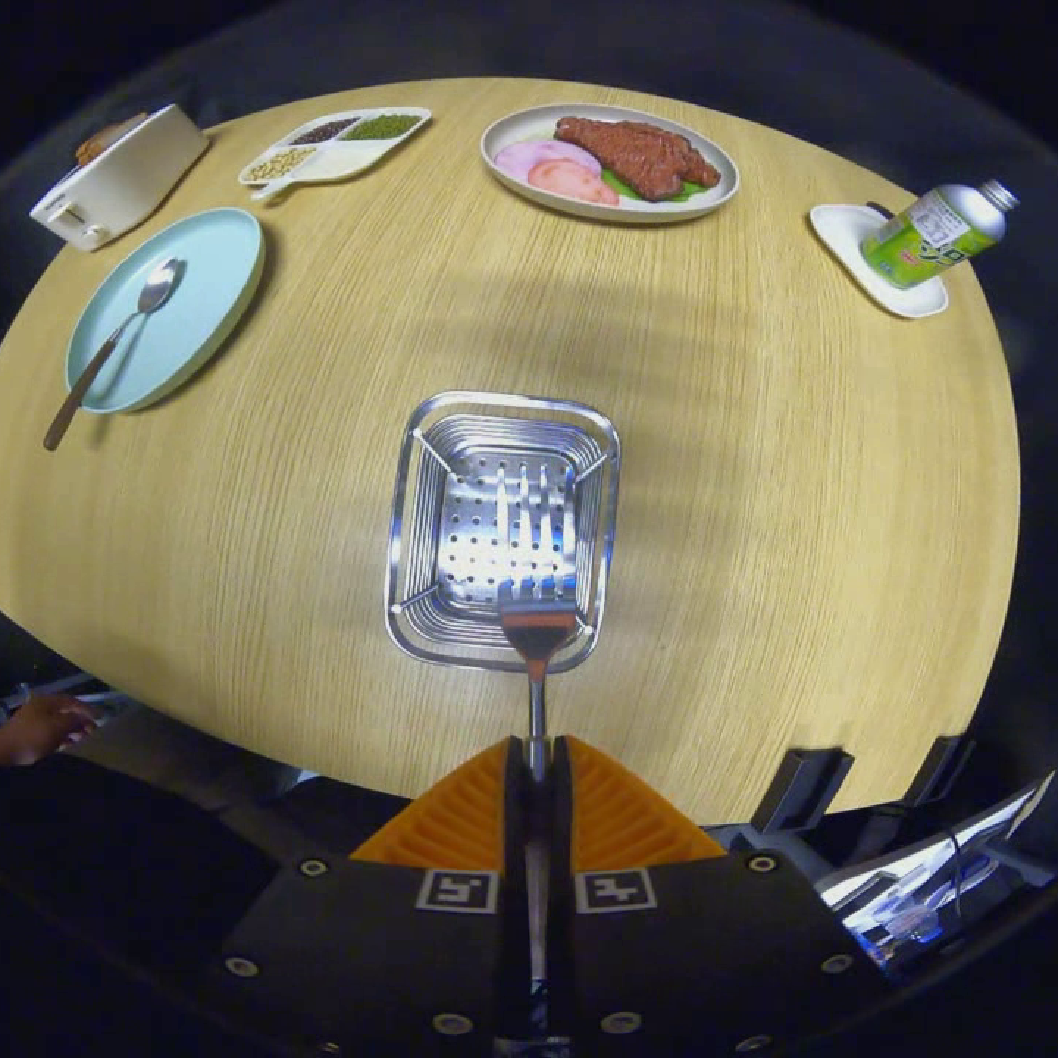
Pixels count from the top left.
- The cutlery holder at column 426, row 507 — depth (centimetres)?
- 26 centimetres.
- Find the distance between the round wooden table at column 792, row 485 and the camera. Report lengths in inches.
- 10 inches, roughly.
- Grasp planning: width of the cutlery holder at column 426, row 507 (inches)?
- Around 5 inches, I'd say.
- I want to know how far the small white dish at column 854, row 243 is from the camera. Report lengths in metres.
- I'd estimate 0.26 metres.
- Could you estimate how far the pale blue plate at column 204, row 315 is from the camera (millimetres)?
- The pale blue plate at column 204, row 315 sits about 246 millimetres away.
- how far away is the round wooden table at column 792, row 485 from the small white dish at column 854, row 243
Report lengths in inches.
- I'd say 11 inches.
